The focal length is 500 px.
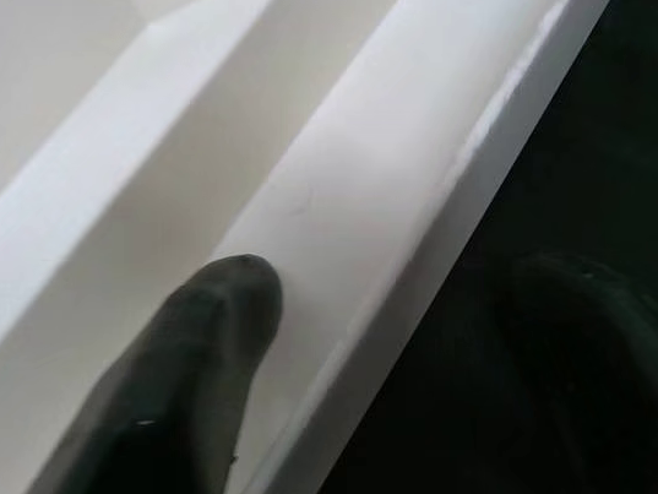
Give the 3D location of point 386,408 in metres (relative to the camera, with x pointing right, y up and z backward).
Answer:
(0.011, -0.030, -0.093)

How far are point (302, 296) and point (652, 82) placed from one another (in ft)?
0.30

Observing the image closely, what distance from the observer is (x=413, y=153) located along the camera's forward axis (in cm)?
13.1

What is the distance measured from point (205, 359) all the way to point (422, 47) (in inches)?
4.83

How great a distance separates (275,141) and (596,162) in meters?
0.09

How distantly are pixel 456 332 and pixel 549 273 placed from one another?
2.2 centimetres

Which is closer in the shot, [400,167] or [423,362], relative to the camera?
[423,362]

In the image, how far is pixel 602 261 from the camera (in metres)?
0.08

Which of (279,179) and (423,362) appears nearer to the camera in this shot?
(423,362)

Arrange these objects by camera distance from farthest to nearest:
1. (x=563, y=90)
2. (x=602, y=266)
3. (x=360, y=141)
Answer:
(x=360, y=141) > (x=563, y=90) > (x=602, y=266)

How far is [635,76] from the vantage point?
4.16 inches

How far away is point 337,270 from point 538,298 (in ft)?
0.16

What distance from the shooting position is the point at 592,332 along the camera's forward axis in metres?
0.07

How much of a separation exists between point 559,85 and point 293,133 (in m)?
0.08

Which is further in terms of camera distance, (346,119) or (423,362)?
(346,119)

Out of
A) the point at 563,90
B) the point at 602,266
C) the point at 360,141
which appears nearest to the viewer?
the point at 602,266

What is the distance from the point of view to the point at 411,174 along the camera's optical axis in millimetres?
127

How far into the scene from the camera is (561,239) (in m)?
0.09

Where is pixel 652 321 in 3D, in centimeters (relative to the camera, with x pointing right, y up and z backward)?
(4.4, -1.0, -6.6)

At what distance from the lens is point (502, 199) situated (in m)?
0.11

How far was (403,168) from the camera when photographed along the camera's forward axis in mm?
130

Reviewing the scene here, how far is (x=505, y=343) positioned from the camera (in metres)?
0.09

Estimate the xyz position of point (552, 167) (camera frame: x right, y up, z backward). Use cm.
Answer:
(4.4, 1.6, -9.8)
